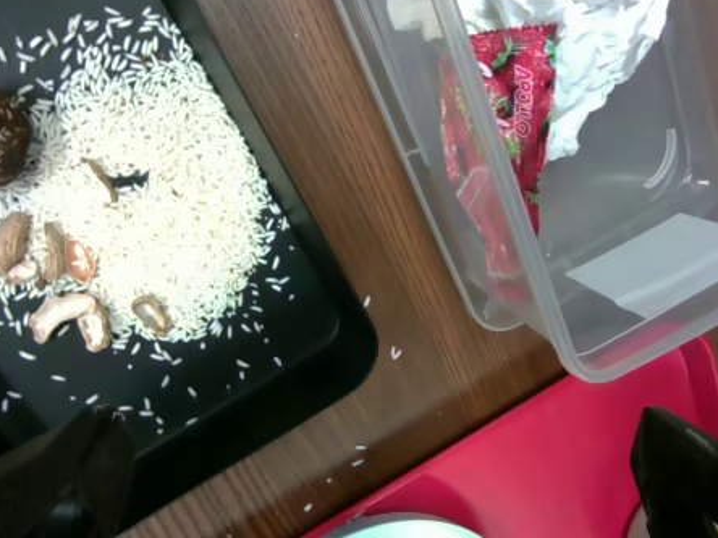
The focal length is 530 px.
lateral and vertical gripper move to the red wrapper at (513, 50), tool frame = right by 2.5 inches; up by 1.9 inches
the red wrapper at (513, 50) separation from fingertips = 8.4 inches
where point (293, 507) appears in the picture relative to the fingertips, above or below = below
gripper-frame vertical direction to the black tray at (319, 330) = down
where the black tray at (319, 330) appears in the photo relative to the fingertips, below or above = above
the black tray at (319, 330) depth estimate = 11.1 inches
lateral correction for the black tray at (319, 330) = left
